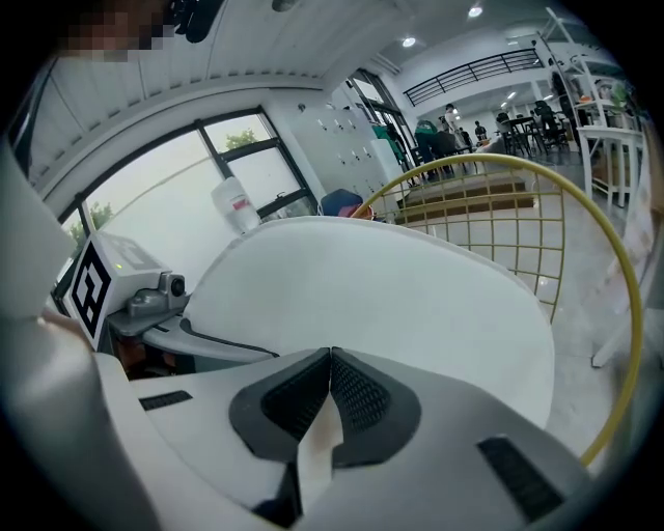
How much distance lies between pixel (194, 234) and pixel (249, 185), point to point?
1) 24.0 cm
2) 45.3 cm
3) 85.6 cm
3
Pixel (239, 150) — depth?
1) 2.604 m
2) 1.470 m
2
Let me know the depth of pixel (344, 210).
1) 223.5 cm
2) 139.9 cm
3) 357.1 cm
2
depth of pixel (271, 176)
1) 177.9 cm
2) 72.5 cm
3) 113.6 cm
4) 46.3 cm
1
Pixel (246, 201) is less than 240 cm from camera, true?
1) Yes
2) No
1
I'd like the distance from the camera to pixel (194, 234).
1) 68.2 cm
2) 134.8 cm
2
